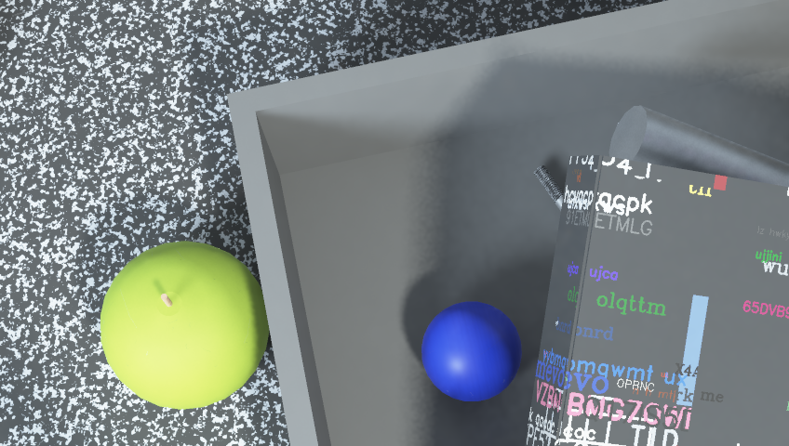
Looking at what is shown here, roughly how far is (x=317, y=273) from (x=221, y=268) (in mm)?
63

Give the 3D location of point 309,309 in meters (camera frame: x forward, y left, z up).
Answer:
(0.631, 0.037, -0.038)

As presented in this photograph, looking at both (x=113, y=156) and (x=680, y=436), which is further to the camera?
(x=113, y=156)

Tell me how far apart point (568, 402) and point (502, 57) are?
167 mm

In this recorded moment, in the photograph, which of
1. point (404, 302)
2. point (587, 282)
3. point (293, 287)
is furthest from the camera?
point (404, 302)

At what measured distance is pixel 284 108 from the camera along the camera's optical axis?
0.588 m

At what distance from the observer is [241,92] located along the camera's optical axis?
0.588 meters

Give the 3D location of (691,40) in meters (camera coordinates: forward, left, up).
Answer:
(0.607, -0.124, 0.077)

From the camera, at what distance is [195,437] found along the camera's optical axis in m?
0.619

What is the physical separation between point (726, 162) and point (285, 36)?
8.70 inches

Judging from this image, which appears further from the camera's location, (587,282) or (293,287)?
(293,287)

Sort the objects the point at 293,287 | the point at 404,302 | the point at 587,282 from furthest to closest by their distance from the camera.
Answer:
the point at 404,302 → the point at 293,287 → the point at 587,282

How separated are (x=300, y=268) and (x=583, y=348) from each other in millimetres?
191

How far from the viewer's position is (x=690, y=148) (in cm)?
56.5

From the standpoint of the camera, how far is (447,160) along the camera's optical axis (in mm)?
650

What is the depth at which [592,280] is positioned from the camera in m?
0.478

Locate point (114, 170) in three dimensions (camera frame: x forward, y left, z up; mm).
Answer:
(662, 128, 24)

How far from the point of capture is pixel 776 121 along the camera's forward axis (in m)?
0.647

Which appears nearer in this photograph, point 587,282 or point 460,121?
point 587,282

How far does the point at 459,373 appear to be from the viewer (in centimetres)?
58.1

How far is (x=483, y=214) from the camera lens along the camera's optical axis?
0.641 metres

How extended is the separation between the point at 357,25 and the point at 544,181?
0.119 metres

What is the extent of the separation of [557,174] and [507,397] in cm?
10.4
